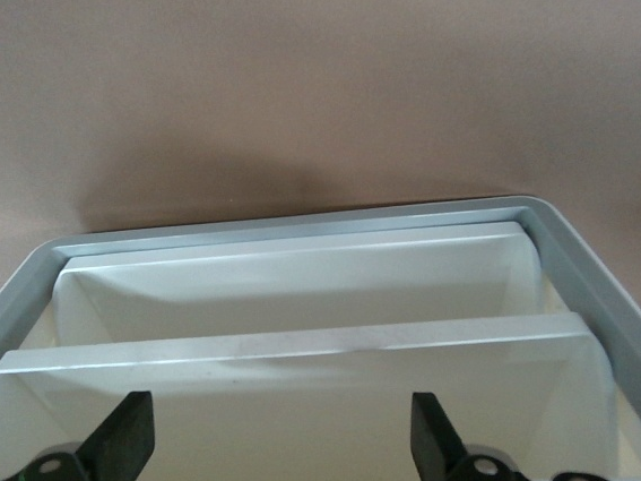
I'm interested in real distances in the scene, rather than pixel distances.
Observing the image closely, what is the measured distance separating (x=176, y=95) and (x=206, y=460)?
18.6 centimetres

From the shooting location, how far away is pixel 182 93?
210 millimetres

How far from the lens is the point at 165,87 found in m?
0.208

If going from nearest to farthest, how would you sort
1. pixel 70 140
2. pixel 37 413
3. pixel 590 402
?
pixel 590 402 < pixel 37 413 < pixel 70 140

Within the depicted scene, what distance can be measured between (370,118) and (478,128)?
5.4 centimetres

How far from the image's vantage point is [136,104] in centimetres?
21.4

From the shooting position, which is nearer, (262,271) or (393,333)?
(393,333)

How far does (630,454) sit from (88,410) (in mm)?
223

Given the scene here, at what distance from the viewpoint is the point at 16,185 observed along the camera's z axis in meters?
0.242

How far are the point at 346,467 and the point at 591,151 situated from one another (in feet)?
0.678

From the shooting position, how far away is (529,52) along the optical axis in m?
0.197

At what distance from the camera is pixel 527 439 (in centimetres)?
21.5

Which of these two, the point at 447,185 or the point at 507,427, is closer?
the point at 507,427

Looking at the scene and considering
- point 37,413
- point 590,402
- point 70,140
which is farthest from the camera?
point 70,140

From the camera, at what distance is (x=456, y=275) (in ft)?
0.799

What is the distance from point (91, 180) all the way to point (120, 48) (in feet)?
0.252

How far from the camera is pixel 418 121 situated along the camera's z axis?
0.711 ft

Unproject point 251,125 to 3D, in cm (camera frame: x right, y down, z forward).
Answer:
(-3.4, -5.7, 21.9)

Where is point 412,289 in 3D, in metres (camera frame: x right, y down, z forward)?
(0.052, 0.028, 0.250)

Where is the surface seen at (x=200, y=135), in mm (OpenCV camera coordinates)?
(-61, -53, 223)

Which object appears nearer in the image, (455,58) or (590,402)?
(590,402)

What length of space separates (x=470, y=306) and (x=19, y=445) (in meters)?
0.237

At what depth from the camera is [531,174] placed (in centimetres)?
23.3
